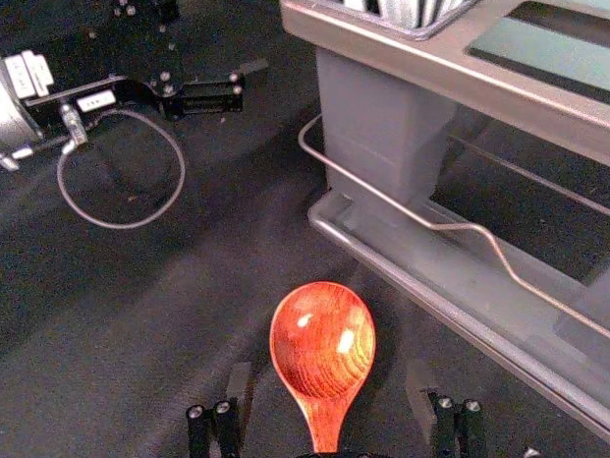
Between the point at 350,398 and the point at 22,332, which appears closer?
the point at 350,398

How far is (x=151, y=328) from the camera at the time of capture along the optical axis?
10.36 inches

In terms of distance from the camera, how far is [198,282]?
0.911ft

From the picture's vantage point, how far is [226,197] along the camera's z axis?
31.9cm

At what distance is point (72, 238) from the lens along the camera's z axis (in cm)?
31.4

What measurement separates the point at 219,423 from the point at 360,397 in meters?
0.120

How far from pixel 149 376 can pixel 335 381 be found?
0.121 metres

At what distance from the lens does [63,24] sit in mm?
539

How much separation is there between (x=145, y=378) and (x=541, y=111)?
25.2 cm

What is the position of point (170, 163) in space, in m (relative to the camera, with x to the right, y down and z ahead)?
(-0.122, -0.059, 0.349)

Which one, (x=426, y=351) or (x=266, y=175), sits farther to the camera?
(x=266, y=175)

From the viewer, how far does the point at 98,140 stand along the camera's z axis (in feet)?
1.244

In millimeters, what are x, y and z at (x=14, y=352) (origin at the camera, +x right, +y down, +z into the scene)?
(-202, 86, 264)

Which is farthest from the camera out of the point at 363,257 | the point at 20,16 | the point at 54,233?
the point at 20,16

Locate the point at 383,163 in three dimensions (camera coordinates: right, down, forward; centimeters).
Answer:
(4.0, -3.4, 20.0)

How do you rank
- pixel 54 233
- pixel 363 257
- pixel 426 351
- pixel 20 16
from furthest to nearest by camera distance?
pixel 20 16, pixel 54 233, pixel 363 257, pixel 426 351

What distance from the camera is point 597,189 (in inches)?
11.30

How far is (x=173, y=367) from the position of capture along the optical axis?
0.247 m

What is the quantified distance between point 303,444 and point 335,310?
0.251ft

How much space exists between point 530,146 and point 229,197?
253mm

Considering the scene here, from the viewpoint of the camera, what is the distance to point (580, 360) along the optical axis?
8.47 inches

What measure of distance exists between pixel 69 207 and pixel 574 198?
1.335 feet

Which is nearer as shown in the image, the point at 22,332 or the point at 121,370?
the point at 121,370
